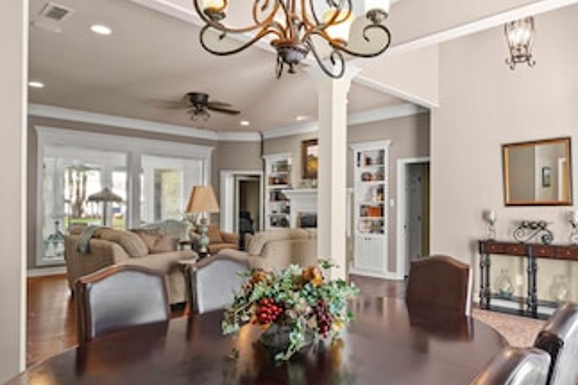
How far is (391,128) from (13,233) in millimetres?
5424

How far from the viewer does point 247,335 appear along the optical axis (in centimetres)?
170

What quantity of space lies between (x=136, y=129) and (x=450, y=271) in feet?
24.9

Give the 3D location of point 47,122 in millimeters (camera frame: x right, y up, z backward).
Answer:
(-3854, 1148, -7845)

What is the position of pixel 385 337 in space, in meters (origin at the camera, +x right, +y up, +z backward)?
(0.38, -0.54, -1.58)

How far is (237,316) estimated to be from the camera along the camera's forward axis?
1440 mm

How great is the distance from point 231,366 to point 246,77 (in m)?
4.88

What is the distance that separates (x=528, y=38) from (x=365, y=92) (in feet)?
8.85

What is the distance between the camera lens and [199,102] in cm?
634

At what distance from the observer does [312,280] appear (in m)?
1.46

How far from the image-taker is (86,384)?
50.0 inches

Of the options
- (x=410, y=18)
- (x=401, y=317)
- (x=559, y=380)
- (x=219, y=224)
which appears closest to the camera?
(x=559, y=380)

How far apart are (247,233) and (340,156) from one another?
6.59 meters

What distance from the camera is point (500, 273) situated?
4.85m

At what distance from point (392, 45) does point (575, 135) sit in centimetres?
246

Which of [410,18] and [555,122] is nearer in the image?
[410,18]

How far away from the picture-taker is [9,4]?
2.40 metres

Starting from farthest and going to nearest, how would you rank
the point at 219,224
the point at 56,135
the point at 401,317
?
the point at 219,224
the point at 56,135
the point at 401,317

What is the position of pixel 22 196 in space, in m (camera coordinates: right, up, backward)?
(-1.33, -0.02, -2.46)

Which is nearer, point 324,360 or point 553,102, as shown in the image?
point 324,360

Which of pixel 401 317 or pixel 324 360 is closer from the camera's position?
pixel 324 360

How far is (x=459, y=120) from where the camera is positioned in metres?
5.30

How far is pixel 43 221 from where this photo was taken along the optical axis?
26.0 feet
